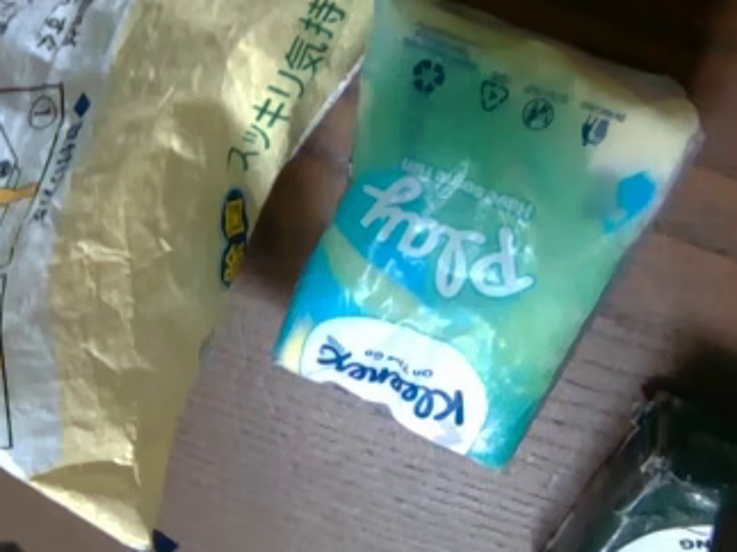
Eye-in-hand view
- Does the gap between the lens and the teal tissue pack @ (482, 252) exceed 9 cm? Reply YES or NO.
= YES
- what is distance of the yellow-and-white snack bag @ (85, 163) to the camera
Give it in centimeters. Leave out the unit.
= 10.6
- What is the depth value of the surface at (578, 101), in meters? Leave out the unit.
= 0.108
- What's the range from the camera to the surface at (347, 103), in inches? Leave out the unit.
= 5.9
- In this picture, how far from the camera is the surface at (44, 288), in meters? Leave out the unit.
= 0.114
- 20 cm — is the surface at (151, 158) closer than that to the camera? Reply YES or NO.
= YES
